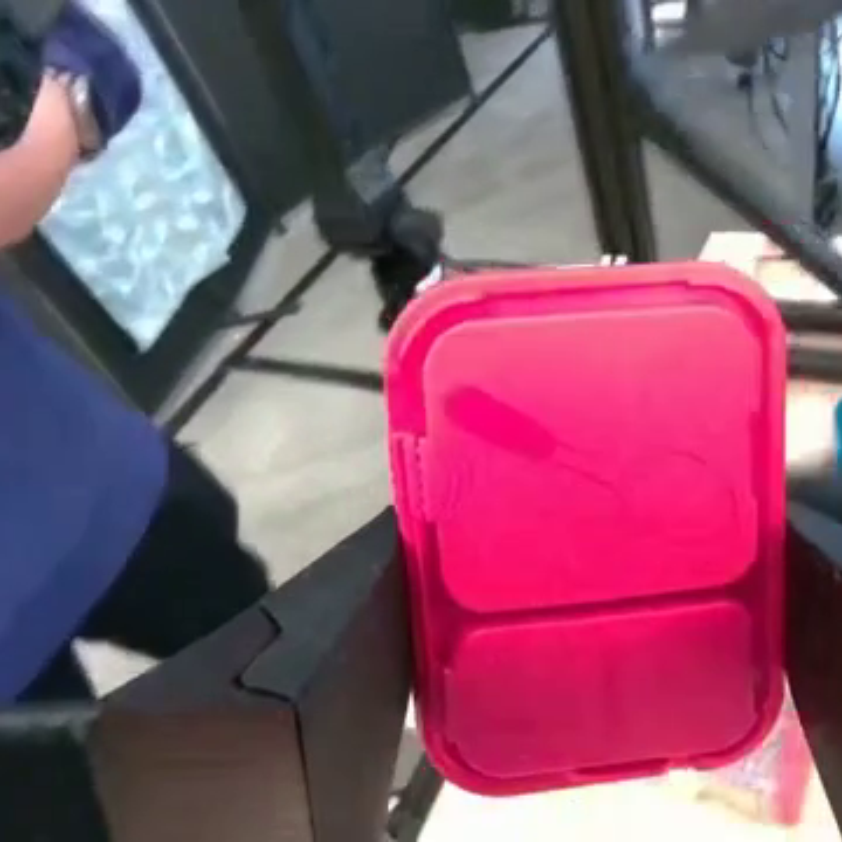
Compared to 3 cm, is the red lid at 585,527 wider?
Yes.

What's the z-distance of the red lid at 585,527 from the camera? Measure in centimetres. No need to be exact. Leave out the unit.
9

